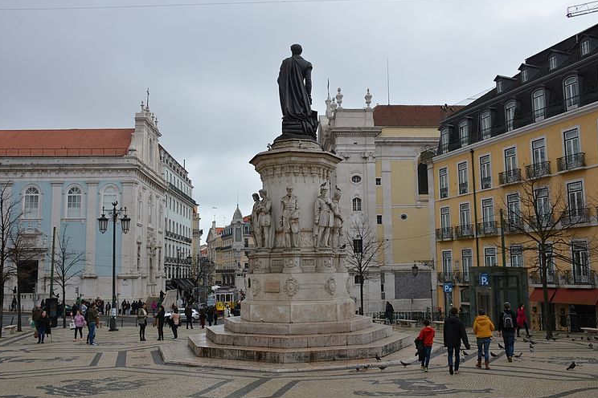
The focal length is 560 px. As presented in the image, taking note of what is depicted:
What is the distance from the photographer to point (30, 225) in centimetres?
5232

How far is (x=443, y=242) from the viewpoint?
133 feet

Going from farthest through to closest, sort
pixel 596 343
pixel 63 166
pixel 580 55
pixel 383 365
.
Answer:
pixel 63 166
pixel 580 55
pixel 596 343
pixel 383 365

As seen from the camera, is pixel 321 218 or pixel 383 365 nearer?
pixel 383 365

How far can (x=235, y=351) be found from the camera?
14.3m

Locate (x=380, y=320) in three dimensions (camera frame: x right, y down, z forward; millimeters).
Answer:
(4739, 7068, 32652)

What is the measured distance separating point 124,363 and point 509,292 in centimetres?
1775

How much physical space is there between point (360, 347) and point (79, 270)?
43452 mm

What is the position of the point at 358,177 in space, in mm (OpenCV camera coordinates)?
(5903, -2099, 55409)

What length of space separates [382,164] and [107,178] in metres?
26.6

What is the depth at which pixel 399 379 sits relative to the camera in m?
11.8

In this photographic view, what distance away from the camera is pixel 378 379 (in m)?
11.7

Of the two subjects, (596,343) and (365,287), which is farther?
(365,287)

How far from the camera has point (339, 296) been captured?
53.9ft

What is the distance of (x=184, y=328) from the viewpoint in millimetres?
31216

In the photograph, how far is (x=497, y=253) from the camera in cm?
3420

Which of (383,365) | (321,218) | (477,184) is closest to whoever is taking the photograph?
(383,365)

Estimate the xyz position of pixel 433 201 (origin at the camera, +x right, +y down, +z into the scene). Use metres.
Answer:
(10.00, 0.15, 41.71)

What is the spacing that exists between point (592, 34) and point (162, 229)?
50.9 metres

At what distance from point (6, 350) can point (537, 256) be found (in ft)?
87.5

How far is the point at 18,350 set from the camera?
19999 millimetres

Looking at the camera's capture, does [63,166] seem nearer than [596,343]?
No

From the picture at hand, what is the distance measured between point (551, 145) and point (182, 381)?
26.3 metres
